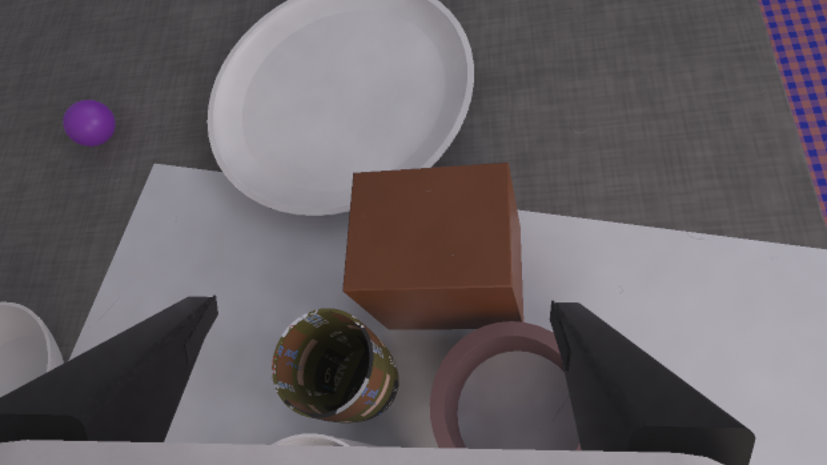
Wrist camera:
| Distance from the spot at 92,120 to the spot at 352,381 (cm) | 31.2cm |
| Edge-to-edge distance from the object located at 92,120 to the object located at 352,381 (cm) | 28.5cm |
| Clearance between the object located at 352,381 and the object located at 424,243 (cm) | 0.8cm |
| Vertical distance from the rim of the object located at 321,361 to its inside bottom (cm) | 7.9cm |
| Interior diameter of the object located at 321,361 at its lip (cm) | 5.3cm |
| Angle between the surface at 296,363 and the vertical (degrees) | 1 deg |
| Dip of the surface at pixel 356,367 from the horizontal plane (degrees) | 0 deg |
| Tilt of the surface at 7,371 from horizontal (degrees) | 0 deg |
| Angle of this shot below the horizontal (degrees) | 65 deg |
